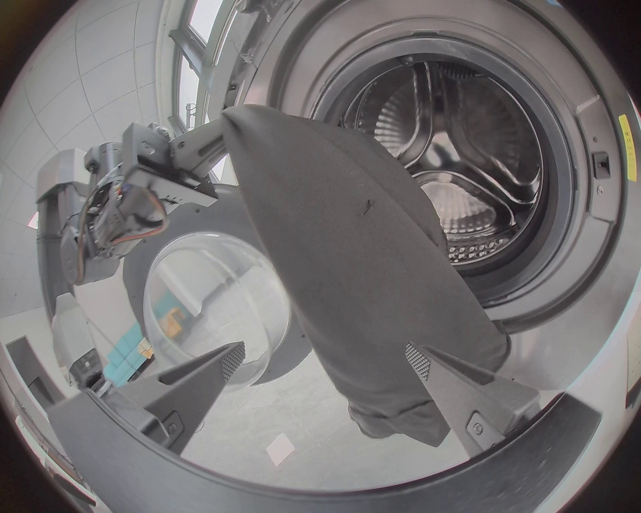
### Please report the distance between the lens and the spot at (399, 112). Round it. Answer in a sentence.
Judging by eye, the spot at (399, 112) is 12 inches from the camera.

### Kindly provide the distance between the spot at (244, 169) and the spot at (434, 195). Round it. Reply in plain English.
Straight-line distance, the spot at (244, 169) to the spot at (434, 195): 18 inches.

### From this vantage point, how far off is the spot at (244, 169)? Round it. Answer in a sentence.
The range from the camera to the spot at (244, 169) is 4 inches.

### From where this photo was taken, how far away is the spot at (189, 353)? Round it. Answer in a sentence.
The picture puts the spot at (189, 353) at a depth of 12 inches.

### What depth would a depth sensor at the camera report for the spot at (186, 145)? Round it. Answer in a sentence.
The distance from the camera to the spot at (186, 145) is 4 inches.

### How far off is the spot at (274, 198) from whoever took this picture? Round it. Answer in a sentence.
In this image, the depth of the spot at (274, 198) is roughly 4 inches.

